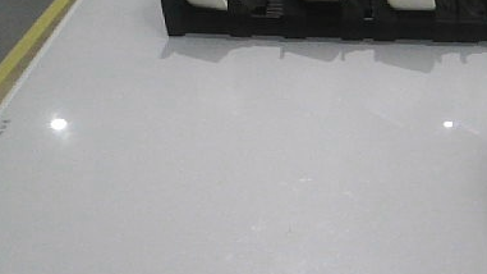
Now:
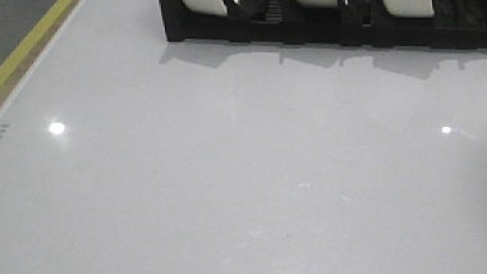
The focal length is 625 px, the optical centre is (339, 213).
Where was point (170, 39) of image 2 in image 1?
[171, 33]
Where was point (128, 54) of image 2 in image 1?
[129, 49]
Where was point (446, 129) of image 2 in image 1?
[448, 124]
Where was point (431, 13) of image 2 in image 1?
[433, 6]
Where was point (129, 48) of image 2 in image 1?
[130, 43]
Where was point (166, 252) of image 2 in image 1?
[168, 248]
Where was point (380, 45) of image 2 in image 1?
[381, 39]
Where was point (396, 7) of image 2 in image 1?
[398, 0]
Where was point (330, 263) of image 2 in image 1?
[332, 258]
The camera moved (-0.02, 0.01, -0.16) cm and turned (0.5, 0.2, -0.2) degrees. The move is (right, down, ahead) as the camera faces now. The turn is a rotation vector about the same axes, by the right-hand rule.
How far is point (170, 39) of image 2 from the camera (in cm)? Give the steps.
In image 1: (171, 33)
Lens distortion: small
With the camera's turn undone = (171, 33) rotated by (-0.5, -0.2, 0.2) degrees = (170, 38)
Disparity in y = 38 − 39 = -1 px, too small to triangulate
Estimated depth ≈ 66.7 cm
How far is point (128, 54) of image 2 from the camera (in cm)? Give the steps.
In image 1: (129, 49)
Lens distortion: small
With the camera's turn undone = (129, 49) rotated by (-0.5, -0.2, 0.2) degrees = (128, 54)
Disparity in x = 128 − 128 = 0 px, too small to triangulate
Estimated depth ≈ 65.1 cm
